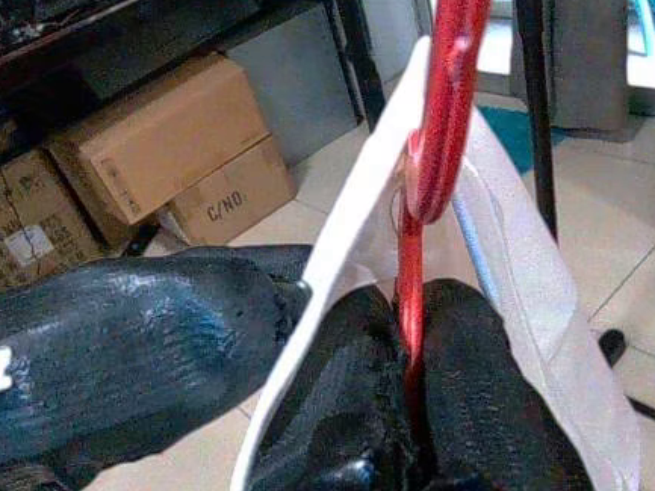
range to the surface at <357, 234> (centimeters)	9
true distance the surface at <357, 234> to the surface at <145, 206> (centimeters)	142
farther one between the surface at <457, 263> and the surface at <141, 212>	surface at <141, 212>
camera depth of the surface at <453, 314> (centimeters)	8
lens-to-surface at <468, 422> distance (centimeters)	6
